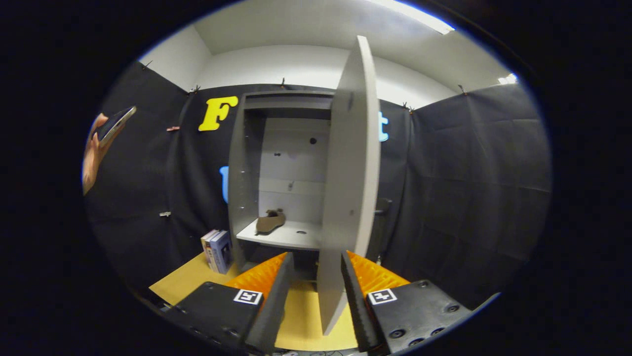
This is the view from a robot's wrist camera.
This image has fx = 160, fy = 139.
**How far is it from the spot at pixel <200, 138> over to the spot at pixel <317, 209>? Measure in centimetres. A rough figure will do. Leave out the unit.**
98

**Camera-to-shoe at pixel <270, 221> range? Measure in centimetres. A rough figure will do. Leave out the unit.**
63

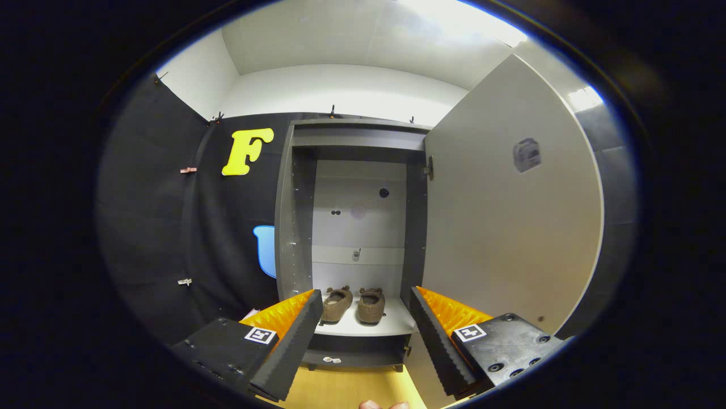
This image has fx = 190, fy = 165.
**How far is it from the shoe cabinet at pixel <295, 216> over to the spot at pixel <307, 195>? Measure in centimetres. A rough figure will do. Leave out the unit.**
13

**Camera-to-shoe cabinet at pixel <295, 216> range? Measure in centimetres. A rough figure will do. Leave out the unit.**
48

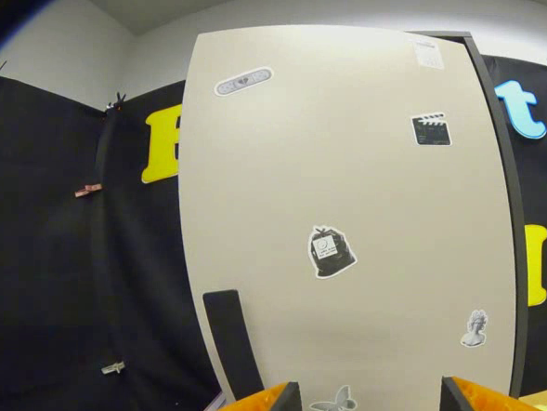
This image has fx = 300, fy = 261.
**How far is it from the spot at pixel <535, 284> over to the spot at pixel <457, 130>? Measure in centimetres. A rough figure will do. Leave out the unit.**
85

**Camera-to-spot at pixel <516, 302> range? Measure in centimetres. A rough figure will do. Leave out the unit.**
26

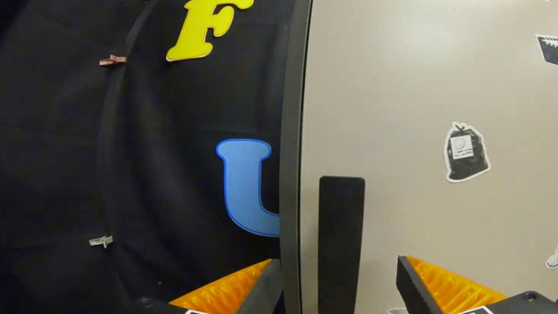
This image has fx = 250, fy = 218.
**How far is it from the shoe cabinet door at pixel <456, 102> over to the spot at pixel <181, 301>? Measure in centimetres. A rough figure will do. Leave out the unit.**
24

**Camera-to-shoe cabinet door at pixel <456, 102> range? Measure in centimetres. A rough figure will do. Leave out the unit.**
16

